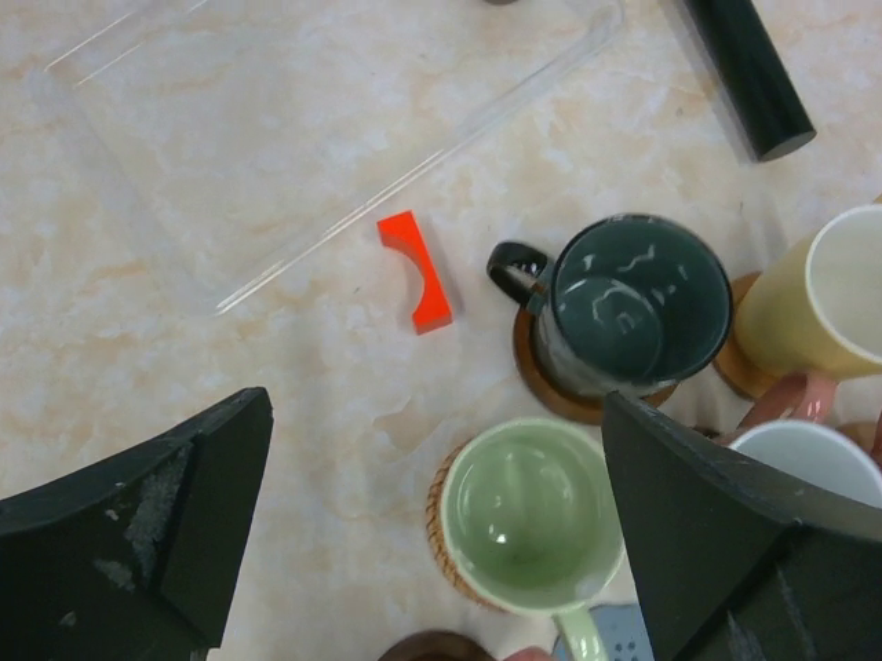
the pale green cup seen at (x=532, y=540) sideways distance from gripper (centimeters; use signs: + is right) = 5.9
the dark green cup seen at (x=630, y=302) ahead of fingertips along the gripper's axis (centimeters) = 17.5
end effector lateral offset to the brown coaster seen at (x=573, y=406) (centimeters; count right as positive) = 8.7
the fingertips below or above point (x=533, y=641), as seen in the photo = above
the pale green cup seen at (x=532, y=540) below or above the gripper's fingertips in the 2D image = below
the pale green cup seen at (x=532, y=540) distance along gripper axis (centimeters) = 5.0
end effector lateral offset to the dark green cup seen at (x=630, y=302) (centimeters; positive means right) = 12.5
